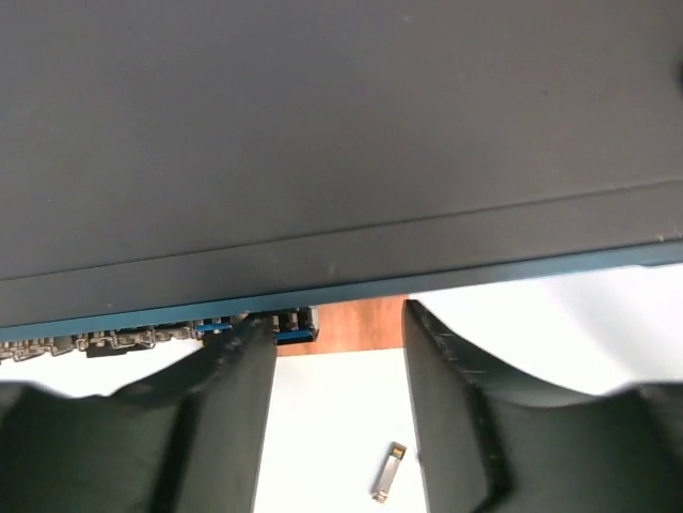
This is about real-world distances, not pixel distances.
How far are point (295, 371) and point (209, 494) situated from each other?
0.369 m

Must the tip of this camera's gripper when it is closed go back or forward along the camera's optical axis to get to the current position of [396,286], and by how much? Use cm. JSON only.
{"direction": "back", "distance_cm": 2.9}

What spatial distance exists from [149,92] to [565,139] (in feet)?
0.438

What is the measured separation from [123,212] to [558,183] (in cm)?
13.5

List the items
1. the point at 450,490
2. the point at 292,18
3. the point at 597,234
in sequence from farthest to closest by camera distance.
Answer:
the point at 292,18, the point at 597,234, the point at 450,490

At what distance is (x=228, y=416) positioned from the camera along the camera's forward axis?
82 mm

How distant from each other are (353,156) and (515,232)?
5.2cm

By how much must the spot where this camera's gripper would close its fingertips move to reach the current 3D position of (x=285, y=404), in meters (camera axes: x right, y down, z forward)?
(-0.060, 0.132, 0.282)

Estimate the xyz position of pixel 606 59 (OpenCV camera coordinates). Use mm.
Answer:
(77, -59, 122)

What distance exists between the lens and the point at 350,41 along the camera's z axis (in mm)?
133

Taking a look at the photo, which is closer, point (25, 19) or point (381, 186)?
point (381, 186)

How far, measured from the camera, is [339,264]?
0.405 feet

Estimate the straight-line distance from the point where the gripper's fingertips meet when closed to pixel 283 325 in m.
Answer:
0.024

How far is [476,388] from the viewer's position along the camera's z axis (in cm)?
7.4

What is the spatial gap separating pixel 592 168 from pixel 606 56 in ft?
0.118

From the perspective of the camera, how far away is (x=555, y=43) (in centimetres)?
12.5

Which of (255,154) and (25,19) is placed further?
(25,19)

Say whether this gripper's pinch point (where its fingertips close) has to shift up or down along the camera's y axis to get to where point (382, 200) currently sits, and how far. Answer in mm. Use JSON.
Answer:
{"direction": "up", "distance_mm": 35}

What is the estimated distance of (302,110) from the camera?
0.433ft

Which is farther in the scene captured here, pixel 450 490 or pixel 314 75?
pixel 314 75

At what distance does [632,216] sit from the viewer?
0.112m

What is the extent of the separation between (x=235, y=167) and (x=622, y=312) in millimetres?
414

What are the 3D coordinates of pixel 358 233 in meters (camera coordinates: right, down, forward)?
(0.004, -0.008, 0.124)

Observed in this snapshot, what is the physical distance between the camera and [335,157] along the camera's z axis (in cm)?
12.8

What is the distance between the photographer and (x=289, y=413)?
0.429 metres

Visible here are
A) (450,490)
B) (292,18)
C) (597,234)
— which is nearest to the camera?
(450,490)

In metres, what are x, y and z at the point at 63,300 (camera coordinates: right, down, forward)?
(-0.093, 0.013, 0.136)
